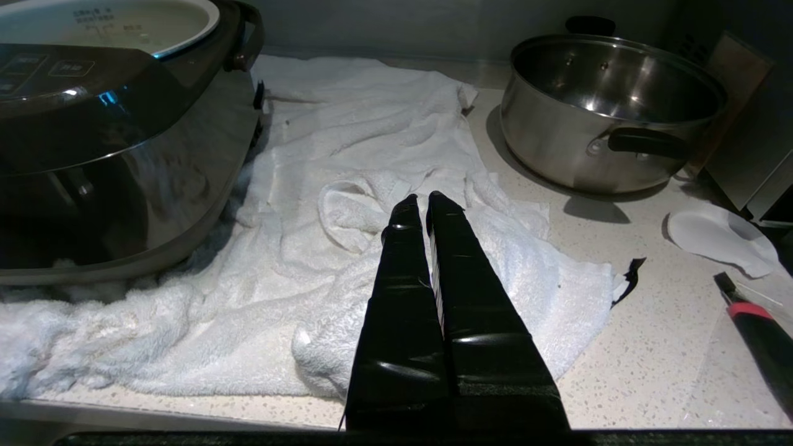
Question: Going by the picture, should the rice cooker at (131, 96) be shifted left or right to make it more off-centre?
Answer: left

Question: If someone viewed this photo upside down, would the rice cooker at (131, 96) look lower than the lid at (155, 26) to them?
Answer: no

